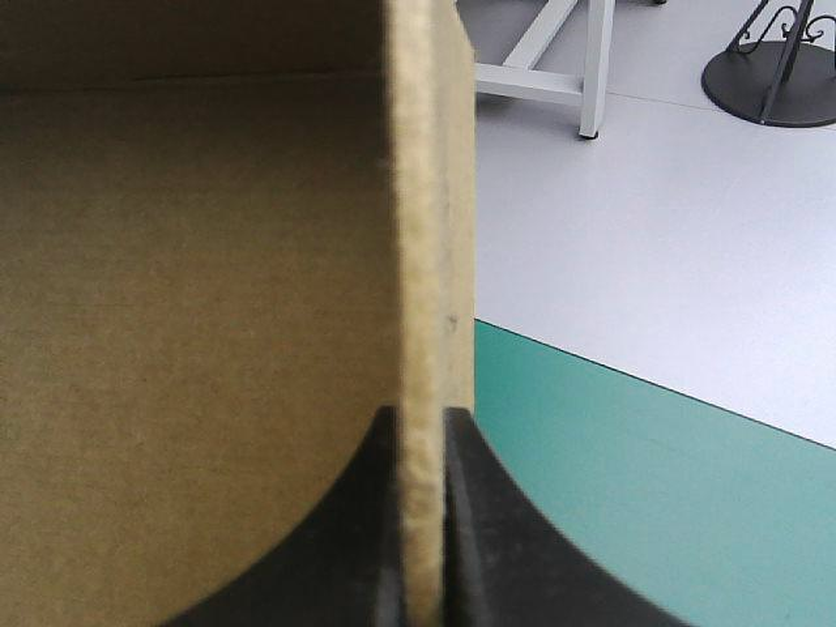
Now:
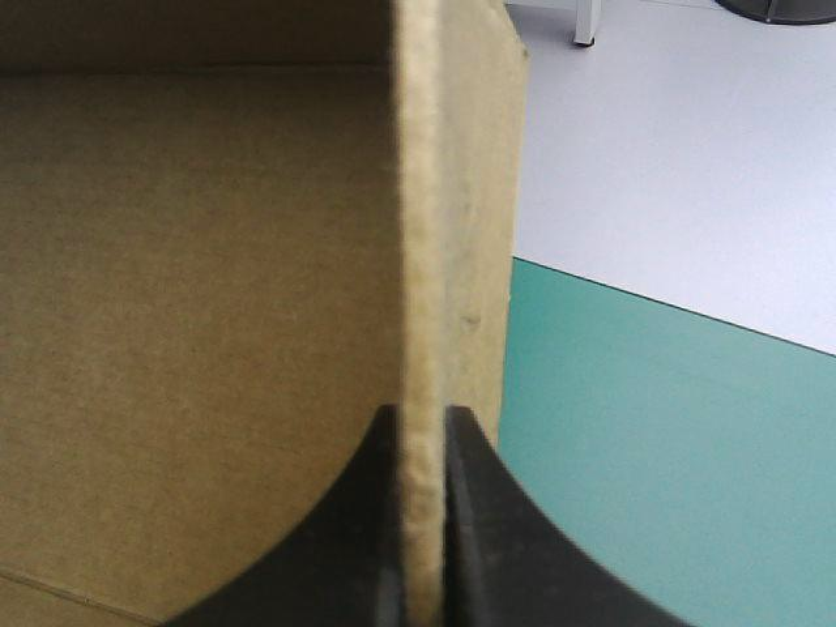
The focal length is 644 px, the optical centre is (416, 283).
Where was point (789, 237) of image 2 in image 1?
[781, 326]
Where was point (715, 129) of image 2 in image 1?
[710, 221]
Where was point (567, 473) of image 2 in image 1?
hidden
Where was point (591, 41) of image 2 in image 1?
[594, 134]
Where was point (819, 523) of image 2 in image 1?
[754, 575]
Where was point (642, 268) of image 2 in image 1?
[638, 349]
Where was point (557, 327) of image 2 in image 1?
[532, 391]
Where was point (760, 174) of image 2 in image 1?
[753, 265]
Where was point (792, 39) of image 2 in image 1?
[785, 140]
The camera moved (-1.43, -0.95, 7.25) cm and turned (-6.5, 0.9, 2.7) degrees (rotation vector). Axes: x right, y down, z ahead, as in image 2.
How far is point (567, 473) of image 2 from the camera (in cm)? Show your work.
Same point in image 1: hidden, so can't triangulate
Depth ≈ 44.4 cm
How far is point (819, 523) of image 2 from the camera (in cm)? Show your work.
Same point in image 1: (754, 575)
Lens distortion: small
Without the rotation = (754, 575) rotated by (6.5, -0.9, -2.7) degrees = (739, 474)
Shift in x = 739 − 819 = -80 px
Pixels from centre = 739 − 416 = 323 px
Depth = (focal length × move right − pixels from centre × move ahead) / shift = (644 × (-1.43) − 323 × 7.25) / (-80) = (-920.92 − 2341.75) / (-80) = -3262.67 / (-80) = 40.8 cm
